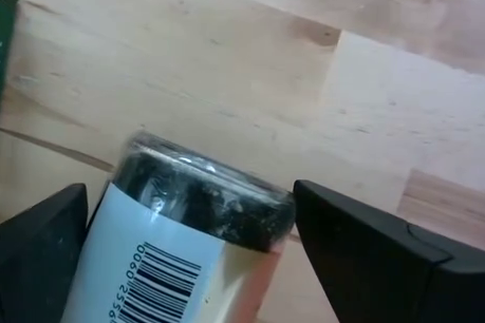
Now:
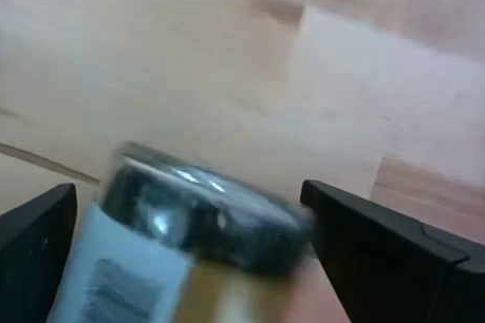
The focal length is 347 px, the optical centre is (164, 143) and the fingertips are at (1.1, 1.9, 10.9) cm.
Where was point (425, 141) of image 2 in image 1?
[453, 156]
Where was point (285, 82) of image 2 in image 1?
[319, 98]
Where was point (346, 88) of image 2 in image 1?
[377, 104]
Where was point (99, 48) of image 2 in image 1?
[151, 63]
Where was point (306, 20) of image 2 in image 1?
[342, 42]
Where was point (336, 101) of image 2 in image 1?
[368, 116]
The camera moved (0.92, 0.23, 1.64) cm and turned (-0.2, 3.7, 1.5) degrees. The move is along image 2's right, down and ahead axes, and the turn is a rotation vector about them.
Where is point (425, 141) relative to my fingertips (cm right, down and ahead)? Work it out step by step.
Same point in image 1: (453, 156)
Lens distortion: small
With the camera's turn undone = (453, 156) rotated by (0.2, -3.7, -1.5) degrees = (417, 147)
Disparity in x = 417 − 425 = -8 px, too small to triangulate
Depth ≈ 12.3 cm
Right of the camera ≈ 9.4 cm
Down from the camera ≈ -0.1 cm
From the fingertips = (right, down, depth) − fingertips = (9.4, -0.1, 12.3) − (1.1, 1.9, 10.9) = (8.3, -2.0, 1.4) cm
Between the fingers? no
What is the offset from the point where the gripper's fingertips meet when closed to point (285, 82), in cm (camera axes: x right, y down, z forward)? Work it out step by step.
Same point in image 1: (319, 98)
Lens distortion: small
With the camera's turn undone = (319, 98) rotated by (0.2, -3.7, -1.5) degrees = (292, 94)
Disparity in y = 94 − 82 = 12 px
Pixels from centre = 94 − 143 = -49 px
Depth = (focal length × move down − pixels from centre × move ahead) ÷ disparity = (347 × 0.23 − (-49) × 1.64) ÷ 12 = (79.81 − (-80.36)) ÷ 12 = 160.17 ÷ 12 = 13.3 cm
Right of the camera = (x − centre x) × depth ÷ focal length = (285 − 164) × 13.3 ÷ 347 = 4.6 cm
Down from the camera = (y − centre y) × depth ÷ focal length = (82 − 143) × 13.3 ÷ 347 = -2.3 cm
From the fingertips = (right, down, depth) − fingertips = (4.6, -2.3, 13.3) − (1.1, 1.9, 10.9) = (3.5, -4.2, 2.4) cm
Between the fingers? no
